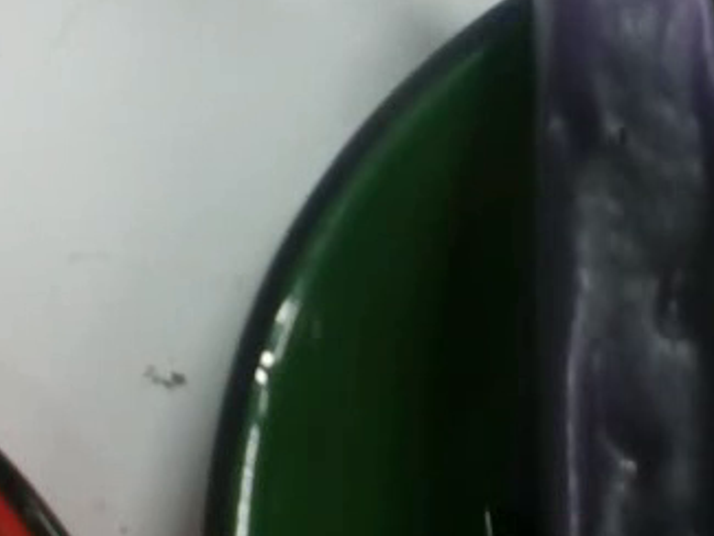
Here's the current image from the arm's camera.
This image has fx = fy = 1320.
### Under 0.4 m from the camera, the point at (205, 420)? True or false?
true

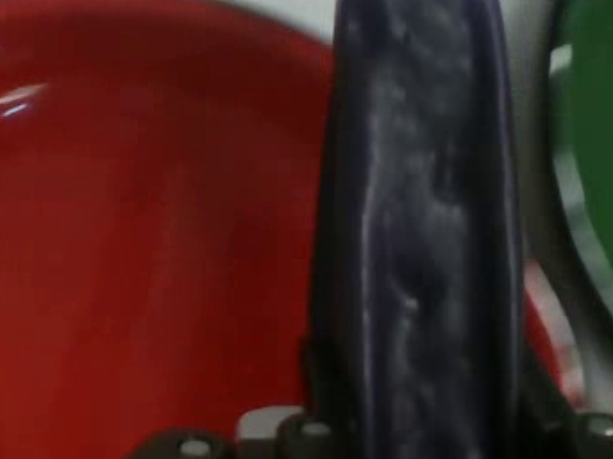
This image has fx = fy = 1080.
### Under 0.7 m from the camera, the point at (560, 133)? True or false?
true

